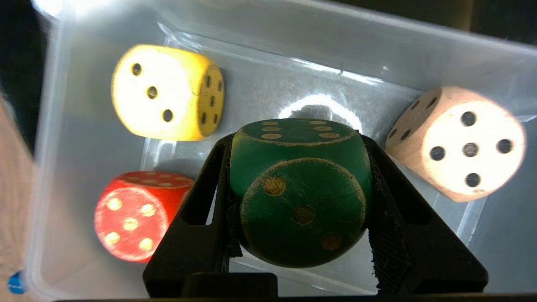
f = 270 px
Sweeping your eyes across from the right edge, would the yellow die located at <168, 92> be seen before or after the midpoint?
After
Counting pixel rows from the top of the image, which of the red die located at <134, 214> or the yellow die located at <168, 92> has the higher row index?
The red die
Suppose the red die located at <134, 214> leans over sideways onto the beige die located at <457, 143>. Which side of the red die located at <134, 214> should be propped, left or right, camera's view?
Right
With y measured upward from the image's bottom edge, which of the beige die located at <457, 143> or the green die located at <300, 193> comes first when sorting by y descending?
The beige die
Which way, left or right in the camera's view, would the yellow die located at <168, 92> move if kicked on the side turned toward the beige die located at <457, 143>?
Left
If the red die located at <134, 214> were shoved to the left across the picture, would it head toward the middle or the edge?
The edge
